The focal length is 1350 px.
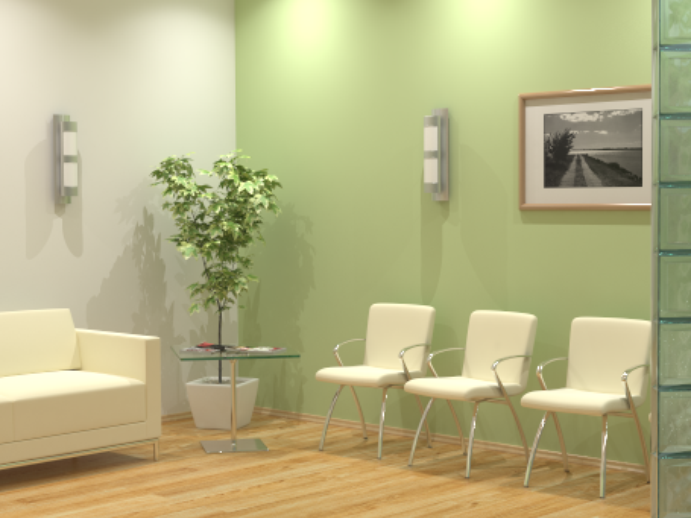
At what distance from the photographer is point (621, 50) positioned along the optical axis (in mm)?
7655

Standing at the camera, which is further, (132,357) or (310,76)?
(310,76)

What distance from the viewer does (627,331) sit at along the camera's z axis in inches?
296

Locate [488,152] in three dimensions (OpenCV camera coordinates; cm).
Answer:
(87, -65, 831)

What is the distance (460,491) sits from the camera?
284 inches

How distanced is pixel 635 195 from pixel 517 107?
0.96 meters

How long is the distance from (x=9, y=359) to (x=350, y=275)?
239 cm

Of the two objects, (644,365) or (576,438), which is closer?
(644,365)

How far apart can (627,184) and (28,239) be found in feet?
12.3

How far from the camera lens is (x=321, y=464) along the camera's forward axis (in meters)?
7.94

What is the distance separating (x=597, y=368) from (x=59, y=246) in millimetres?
3529

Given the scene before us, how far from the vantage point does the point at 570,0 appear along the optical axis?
25.8ft

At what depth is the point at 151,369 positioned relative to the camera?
798 centimetres

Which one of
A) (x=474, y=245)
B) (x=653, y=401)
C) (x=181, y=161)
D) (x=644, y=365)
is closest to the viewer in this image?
(x=653, y=401)

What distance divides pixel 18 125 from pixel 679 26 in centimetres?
543

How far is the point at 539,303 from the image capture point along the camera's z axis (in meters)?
8.09

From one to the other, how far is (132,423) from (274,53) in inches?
119

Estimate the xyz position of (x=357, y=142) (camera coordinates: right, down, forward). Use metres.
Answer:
(0.08, -0.78, 9.04)

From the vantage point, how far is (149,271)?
9.28 m

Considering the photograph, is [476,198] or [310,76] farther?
[310,76]

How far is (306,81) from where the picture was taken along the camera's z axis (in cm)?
934

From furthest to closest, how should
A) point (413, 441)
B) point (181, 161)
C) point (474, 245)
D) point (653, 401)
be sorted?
point (181, 161) > point (474, 245) > point (413, 441) > point (653, 401)

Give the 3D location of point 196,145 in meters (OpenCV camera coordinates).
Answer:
(-1.06, -0.81, 9.57)
